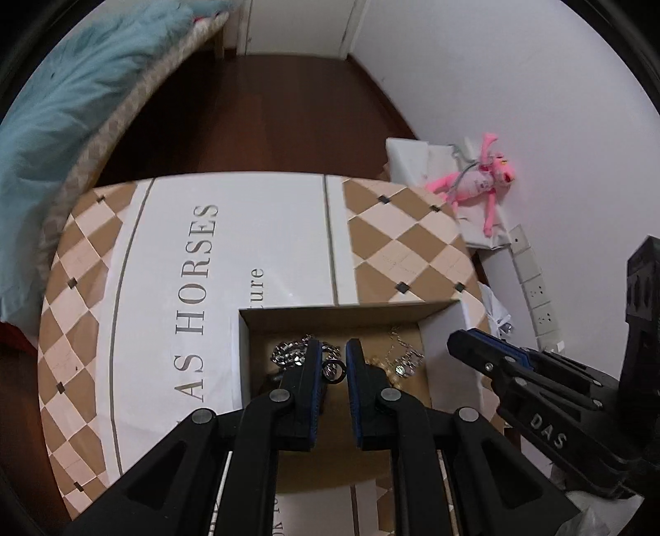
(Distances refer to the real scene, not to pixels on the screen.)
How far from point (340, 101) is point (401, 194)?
50.82 inches

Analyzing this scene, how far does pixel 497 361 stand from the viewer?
0.381ft

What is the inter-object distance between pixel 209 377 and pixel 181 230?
15.4 centimetres

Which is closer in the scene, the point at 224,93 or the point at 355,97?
the point at 224,93

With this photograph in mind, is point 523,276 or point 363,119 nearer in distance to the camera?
point 523,276

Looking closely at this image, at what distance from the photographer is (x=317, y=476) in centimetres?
13.4

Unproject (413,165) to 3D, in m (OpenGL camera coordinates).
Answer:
(0.277, 0.382, -0.753)

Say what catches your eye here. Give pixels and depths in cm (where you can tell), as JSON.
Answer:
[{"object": "small dark ring", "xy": [335, 369]}, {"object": "silver chain", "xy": [289, 353]}, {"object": "thin gold chain", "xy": [401, 342]}, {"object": "small open cardboard box", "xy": [347, 313], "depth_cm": 18.2}]

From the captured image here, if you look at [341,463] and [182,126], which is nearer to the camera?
[341,463]

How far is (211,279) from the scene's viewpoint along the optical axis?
22.3 centimetres

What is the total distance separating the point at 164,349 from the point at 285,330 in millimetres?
115

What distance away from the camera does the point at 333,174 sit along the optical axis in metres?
0.946

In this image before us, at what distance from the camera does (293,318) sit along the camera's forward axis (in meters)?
0.177

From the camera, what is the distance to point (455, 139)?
825 millimetres

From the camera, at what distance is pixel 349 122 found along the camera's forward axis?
3.716ft

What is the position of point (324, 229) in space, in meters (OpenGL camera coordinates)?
(-0.008, 0.055, -0.273)

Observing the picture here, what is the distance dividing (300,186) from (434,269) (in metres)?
0.189

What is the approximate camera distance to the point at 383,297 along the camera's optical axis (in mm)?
257
